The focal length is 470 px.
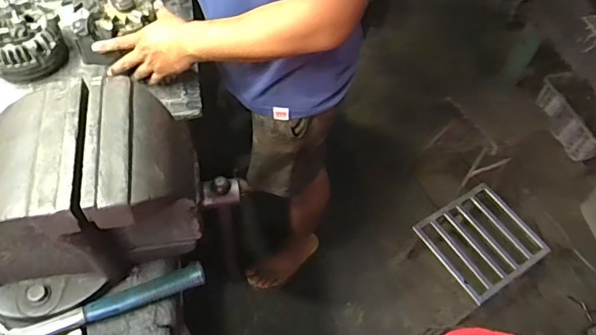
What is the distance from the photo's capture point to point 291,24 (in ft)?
2.36

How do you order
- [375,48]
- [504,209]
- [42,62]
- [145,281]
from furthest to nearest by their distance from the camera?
1. [375,48]
2. [504,209]
3. [42,62]
4. [145,281]

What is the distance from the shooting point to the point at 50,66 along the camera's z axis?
0.92m

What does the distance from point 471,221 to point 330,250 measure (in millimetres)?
493

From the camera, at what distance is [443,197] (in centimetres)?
178.2

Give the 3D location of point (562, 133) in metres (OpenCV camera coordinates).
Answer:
(1.082, -0.138, 1.935)

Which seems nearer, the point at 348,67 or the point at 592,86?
the point at 348,67

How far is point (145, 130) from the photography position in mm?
593

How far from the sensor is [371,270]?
1.66m

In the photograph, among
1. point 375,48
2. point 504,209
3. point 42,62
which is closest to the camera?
point 42,62

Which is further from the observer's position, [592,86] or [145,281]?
[592,86]

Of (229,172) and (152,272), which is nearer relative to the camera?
(152,272)

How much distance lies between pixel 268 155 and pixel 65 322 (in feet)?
1.87

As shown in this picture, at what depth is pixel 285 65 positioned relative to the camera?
89.5cm

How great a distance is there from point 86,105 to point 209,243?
43.03 inches

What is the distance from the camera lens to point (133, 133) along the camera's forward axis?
1.909 ft

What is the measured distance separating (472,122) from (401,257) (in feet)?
1.82

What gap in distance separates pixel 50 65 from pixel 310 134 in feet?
1.79

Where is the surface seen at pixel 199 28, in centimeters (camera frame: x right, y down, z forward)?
(-16.2, -22.9, 77.9)

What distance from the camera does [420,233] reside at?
156.1 centimetres

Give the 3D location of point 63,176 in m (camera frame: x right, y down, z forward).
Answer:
(-0.264, 0.010, 0.532)

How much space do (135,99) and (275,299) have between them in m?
1.14

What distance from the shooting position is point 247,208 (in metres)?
1.69
